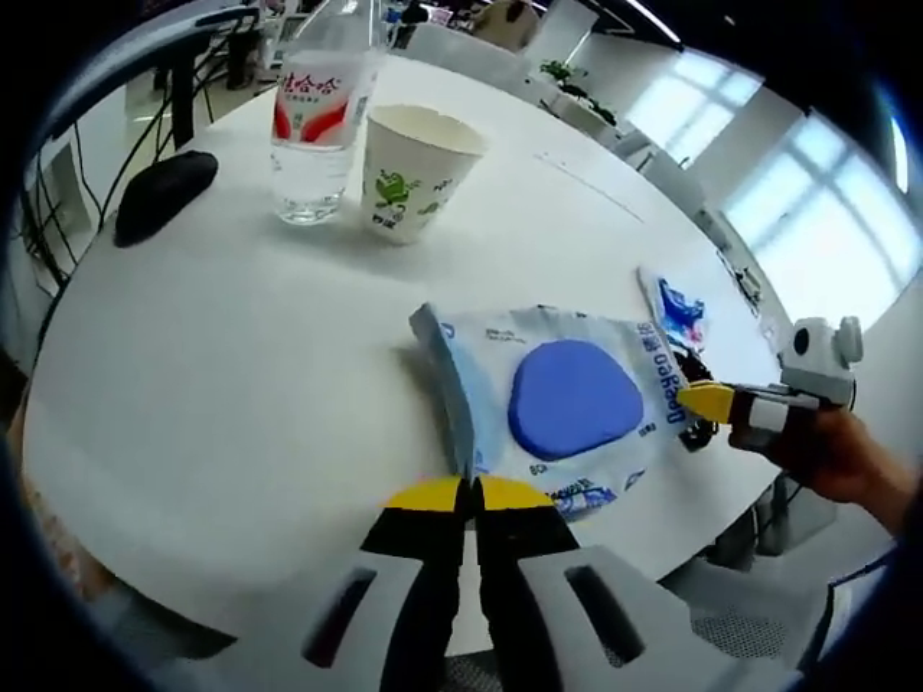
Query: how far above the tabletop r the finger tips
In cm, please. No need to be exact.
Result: 2 centimeters
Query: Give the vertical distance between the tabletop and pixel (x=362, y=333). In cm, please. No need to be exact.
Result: 0 centimeters
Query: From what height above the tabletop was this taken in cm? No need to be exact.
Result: 14 centimeters
